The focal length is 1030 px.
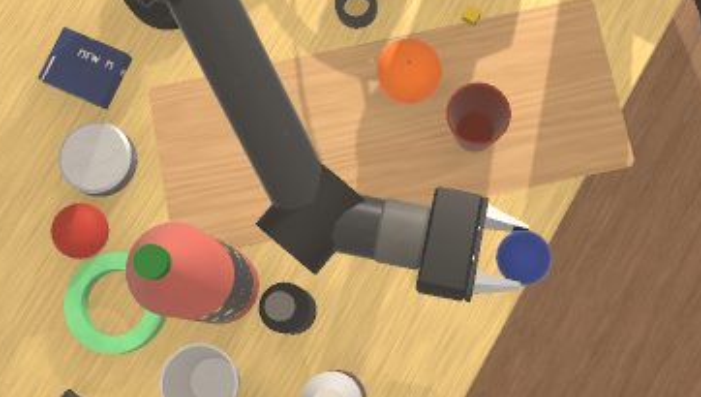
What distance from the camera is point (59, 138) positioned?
48.71 inches

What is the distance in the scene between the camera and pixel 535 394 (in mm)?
2057

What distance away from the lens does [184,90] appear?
1.24m

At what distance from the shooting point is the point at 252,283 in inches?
45.23

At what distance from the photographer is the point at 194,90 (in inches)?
48.57

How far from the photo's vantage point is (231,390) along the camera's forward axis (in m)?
1.17

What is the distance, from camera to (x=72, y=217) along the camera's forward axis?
1.16m

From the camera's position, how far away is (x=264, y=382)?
1176 millimetres

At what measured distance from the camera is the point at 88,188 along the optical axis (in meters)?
1.19

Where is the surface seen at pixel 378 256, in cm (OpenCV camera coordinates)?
(2.9, 5.9, 104.1)
